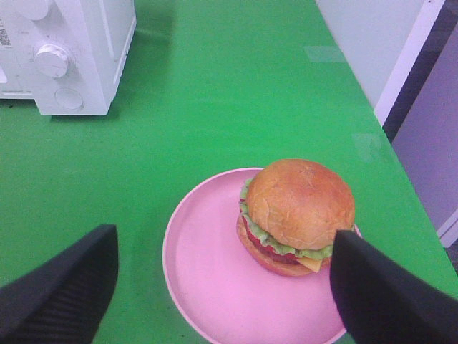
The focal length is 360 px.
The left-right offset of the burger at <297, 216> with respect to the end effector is 6 centimeters right.
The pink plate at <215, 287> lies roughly 26 centimeters from the fingertips.
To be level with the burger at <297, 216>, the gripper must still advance 18 centimeters.
